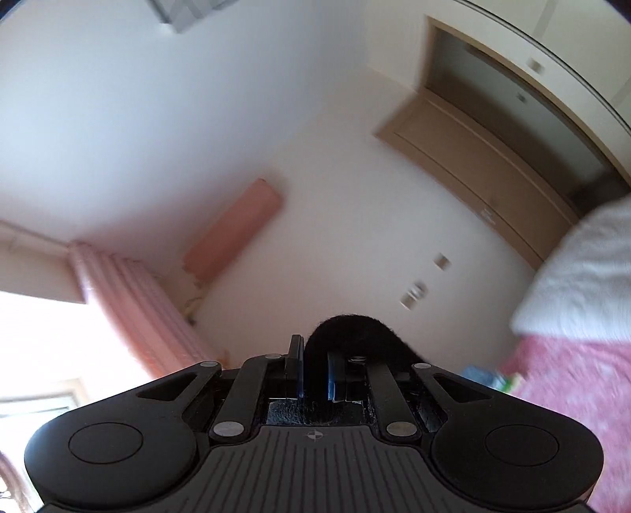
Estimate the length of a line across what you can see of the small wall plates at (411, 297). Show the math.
Physical span ≈ 22.0 cm
Opposite edges: (404, 307), (423, 283)
Span in pixels = √((423 − 404)² + (307 − 283)²) = 31 px
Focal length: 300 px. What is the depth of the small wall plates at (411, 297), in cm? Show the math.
Depth = focal length × physical span / span in pixels = 300 × 22.0 / 31 = 212.9 cm
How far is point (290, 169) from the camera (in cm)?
227.8
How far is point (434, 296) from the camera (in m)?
2.00
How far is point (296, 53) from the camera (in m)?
1.65
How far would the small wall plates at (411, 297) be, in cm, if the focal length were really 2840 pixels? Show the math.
Depth = focal length × physical span / span in pixels = 2840 × 22.0 / 31 = 2015.5 cm
